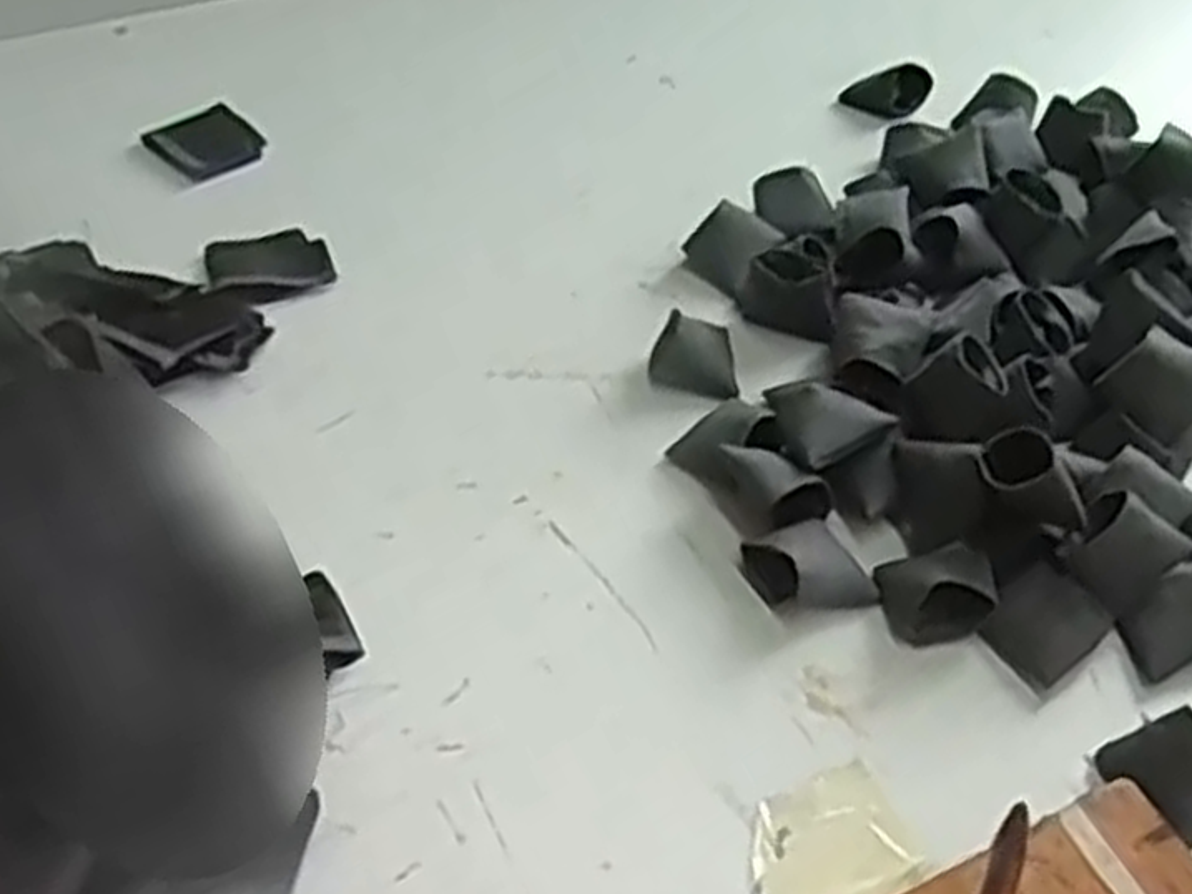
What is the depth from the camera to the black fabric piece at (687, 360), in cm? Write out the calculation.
Edge pixels: (647, 362), (738, 387)
True span parallel to the image plane ~ 4.1 cm
Apparent span = sqrt((738 - 647)**2 + (387 - 362)**2) = 94 px
Focal length ~ 1330 px
Distance = focal length * true span / apparent span = 1330 * 4.1 / 94 = 58.0 cm
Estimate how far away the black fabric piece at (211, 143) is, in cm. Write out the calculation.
Edge pixels: (141, 136), (266, 145)
True span parallel to the image plane ~ 6.5 cm
Apparent span = sqrt((266 - 141)**2 + (145 - 136)**2) = 125 px
Distance = focal length * true span / apparent span = 1330 * 6.5 / 125 = 69.2 cm
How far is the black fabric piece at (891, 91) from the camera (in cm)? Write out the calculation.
Edge pixels: (838, 103), (928, 70)
True span parallel to the image plane ~ 5.4 cm
Apparent span = sqrt((928 - 838)**2 + (103 - 70)**2) = 96 px
Distance = focal length * true span / apparent span = 1330 * 5.4 / 96 = 74.8 cm
